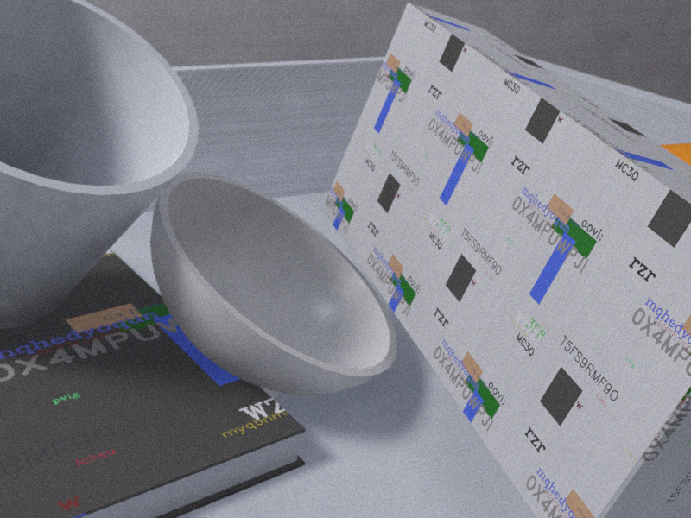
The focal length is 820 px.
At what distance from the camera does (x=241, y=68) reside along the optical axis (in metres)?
0.414

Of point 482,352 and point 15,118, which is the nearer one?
point 482,352

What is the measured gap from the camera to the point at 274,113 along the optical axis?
430 millimetres

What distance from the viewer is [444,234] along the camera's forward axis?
24.7 centimetres

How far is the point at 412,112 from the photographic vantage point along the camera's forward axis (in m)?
0.271

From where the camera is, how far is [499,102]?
23.3 centimetres

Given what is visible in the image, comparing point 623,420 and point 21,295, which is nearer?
point 623,420

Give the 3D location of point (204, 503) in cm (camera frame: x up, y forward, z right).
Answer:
(-6.6, 21.9, -3.8)

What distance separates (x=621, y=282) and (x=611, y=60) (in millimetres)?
759

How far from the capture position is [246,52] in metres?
0.754

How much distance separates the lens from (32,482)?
0.681 ft

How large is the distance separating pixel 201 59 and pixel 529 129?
1.879 ft

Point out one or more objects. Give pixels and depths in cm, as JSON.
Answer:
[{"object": "bowl", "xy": [265, 289], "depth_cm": 29.7}]

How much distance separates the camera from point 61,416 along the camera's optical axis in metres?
0.234

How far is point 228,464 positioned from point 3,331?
10.7 cm

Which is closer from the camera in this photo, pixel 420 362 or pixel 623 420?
pixel 623 420

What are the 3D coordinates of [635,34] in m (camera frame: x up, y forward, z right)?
(0.240, 0.876, 0.310)

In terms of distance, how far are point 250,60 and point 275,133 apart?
1.143 ft
